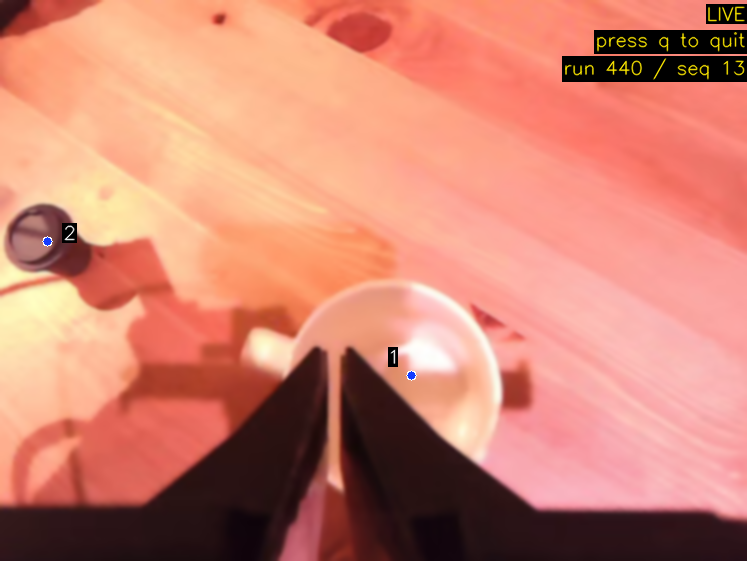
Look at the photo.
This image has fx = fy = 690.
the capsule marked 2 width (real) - 4.5 cm
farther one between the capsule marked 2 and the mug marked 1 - the capsule
